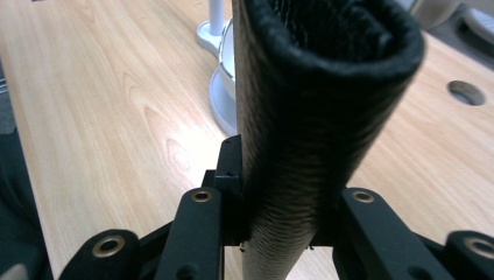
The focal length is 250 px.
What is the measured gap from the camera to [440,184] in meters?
0.27

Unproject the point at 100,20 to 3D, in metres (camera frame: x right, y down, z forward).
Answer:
(-0.230, -0.188, 0.396)

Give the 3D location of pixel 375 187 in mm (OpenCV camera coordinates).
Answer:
(133, 49, 260)

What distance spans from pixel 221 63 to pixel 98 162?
0.526 feet

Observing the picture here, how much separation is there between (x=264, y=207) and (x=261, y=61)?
38 millimetres

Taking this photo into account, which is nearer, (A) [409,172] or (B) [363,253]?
(B) [363,253]

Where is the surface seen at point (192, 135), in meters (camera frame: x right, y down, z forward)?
(-0.060, -0.006, 0.283)

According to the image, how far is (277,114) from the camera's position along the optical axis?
40 millimetres

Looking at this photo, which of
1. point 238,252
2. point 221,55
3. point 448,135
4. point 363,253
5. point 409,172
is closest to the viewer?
point 363,253

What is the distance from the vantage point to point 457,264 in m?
0.06

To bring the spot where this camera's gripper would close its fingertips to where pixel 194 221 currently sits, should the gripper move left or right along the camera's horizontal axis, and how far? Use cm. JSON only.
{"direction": "left", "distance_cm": 2.2}

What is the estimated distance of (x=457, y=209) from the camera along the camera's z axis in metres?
0.25

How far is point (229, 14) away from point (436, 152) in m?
0.36

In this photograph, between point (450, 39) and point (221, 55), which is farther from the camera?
point (450, 39)

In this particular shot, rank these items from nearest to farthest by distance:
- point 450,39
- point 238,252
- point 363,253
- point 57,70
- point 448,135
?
point 363,253
point 238,252
point 448,135
point 57,70
point 450,39

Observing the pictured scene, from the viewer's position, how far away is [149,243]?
6.5 centimetres

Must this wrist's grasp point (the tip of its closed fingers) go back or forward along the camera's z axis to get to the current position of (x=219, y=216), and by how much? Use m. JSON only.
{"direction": "back", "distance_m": 0.049}

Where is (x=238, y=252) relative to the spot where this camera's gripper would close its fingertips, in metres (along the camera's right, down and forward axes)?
(-0.016, 0.090, 0.103)

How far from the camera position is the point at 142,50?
360 millimetres

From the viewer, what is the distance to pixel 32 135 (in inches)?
10.62

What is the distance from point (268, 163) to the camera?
0.05 metres

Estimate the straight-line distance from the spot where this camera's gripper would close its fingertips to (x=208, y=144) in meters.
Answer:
0.17

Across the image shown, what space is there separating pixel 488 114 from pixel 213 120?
0.36m

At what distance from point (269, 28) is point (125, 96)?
316 mm

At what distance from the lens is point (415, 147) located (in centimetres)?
29.2

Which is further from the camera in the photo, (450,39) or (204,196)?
(450,39)

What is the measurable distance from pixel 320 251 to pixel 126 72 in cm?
31.0
